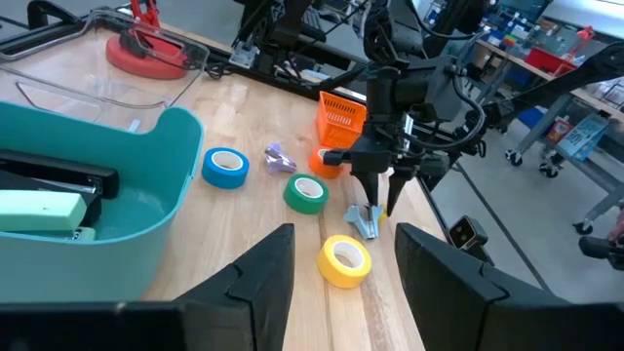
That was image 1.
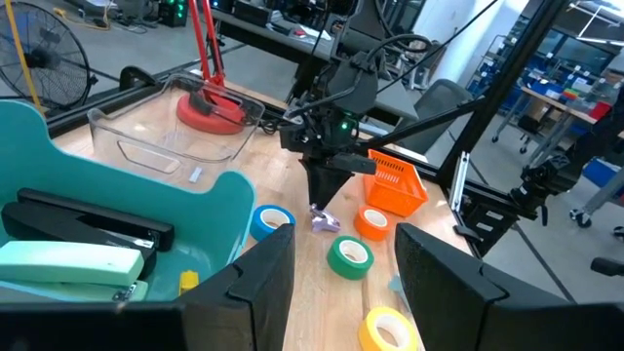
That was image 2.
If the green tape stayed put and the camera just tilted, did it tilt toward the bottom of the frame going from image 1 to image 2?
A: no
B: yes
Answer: A
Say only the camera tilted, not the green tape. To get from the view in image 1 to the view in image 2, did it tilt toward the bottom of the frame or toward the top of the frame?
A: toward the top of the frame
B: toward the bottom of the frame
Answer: A
